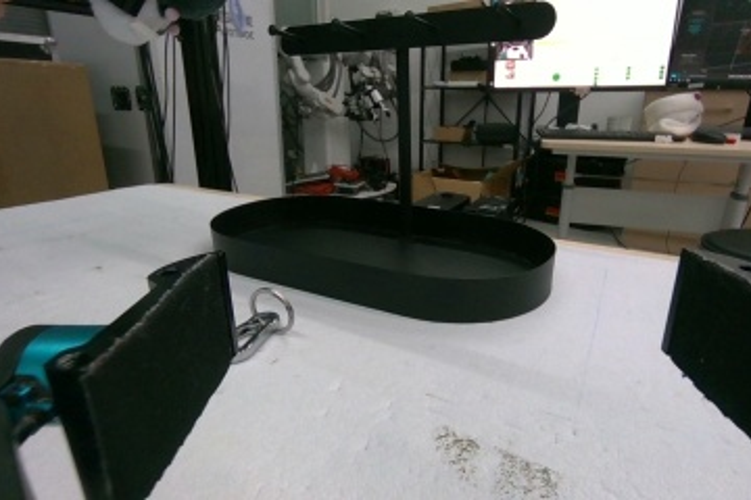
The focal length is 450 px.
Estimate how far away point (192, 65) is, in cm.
132.4
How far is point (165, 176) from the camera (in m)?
1.932
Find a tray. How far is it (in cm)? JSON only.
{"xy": [420, 263], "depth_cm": 38.4}
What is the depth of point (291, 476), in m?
0.171
